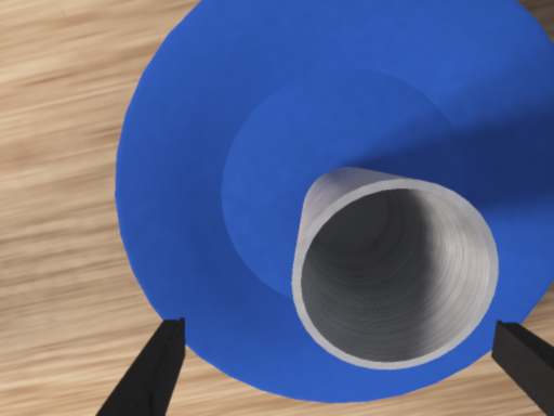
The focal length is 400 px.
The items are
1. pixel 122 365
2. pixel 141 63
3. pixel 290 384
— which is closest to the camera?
pixel 141 63

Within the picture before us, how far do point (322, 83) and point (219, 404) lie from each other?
0.673 ft

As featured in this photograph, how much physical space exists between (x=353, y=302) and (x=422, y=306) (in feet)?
0.094

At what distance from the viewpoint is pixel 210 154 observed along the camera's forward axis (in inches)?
8.15

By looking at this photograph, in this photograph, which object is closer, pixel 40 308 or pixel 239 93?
pixel 239 93

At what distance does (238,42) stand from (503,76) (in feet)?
0.418

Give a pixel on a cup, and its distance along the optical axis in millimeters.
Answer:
(391, 268), 191 millimeters

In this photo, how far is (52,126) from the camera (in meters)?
0.209

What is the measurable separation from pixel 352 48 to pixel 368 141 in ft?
0.154

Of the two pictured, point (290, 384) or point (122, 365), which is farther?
point (122, 365)

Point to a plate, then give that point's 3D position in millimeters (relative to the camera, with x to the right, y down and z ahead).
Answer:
(307, 117), at (16, -47, 206)

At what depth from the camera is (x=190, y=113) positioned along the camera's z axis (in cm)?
19.5

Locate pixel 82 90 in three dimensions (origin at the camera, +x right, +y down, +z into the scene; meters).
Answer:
(-0.100, -0.060, 0.205)

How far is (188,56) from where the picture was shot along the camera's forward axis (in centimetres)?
18.3

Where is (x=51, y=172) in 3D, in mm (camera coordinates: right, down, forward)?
(-122, -19, 215)

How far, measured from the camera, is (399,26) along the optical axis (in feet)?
0.617

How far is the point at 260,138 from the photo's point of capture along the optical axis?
0.683 ft

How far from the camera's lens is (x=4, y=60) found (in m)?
0.200

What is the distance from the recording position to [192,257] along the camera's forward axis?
0.709 feet
